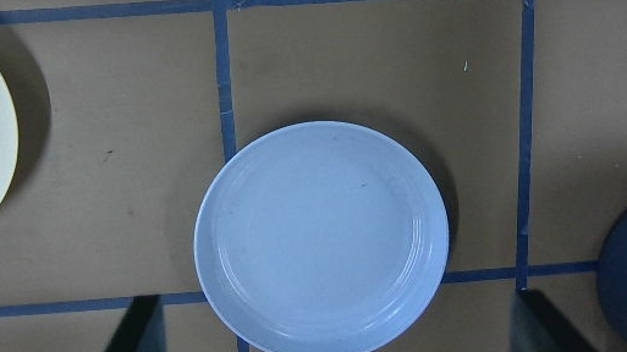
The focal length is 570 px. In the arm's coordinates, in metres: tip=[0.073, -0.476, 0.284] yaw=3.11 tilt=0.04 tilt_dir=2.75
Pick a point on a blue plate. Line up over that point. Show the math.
Blue plate: pixel (322, 237)
Where the gripper would land: (293, 130)
Offset right in the picture ≈ 0.021 m
Offset up in the picture ≈ -0.094 m
Picture right, in the arm's axes = (cos(yaw), sin(yaw)) = (cos(3.11), sin(3.11)) = (-1.000, 0.032)
Picture up, in the arm's axes = (-sin(yaw), cos(yaw)) = (-0.032, -1.000)
Move = offset right × picture right + offset up × picture up = 0.021 × (-1.000, 0.032) + (-0.094) × (-0.032, -1.000) = (-0.018, 0.095) m
Target = tip + move = (0.073, -0.476) + (-0.018, 0.095) = (0.055, -0.381) m
Distance to move = √((-0.018)² + 0.095²) = 0.097 m
Already lined up (within 0.02 m)? 0.097 ≥ 0.02, so no
